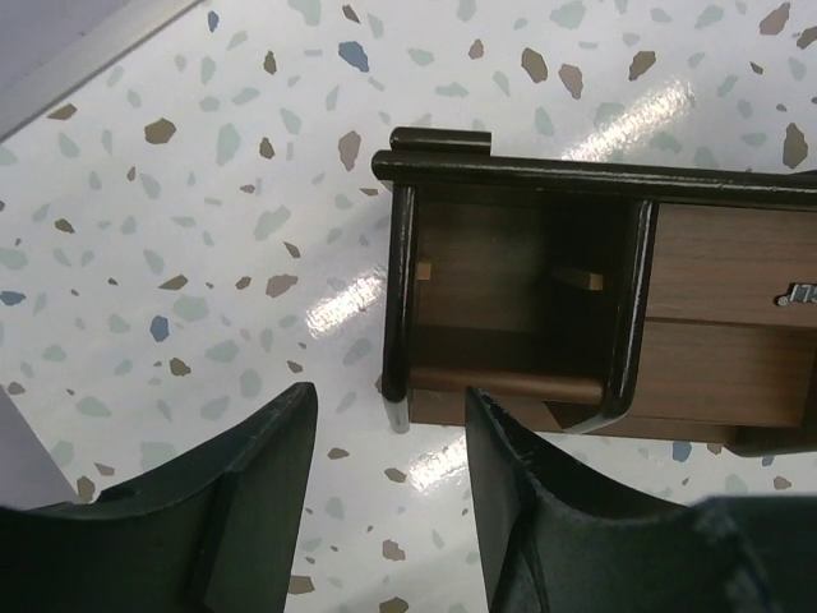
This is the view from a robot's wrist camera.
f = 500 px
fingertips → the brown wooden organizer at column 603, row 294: 8.4 centimeters
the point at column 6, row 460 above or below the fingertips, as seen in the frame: below
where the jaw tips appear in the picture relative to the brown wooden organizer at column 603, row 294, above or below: below
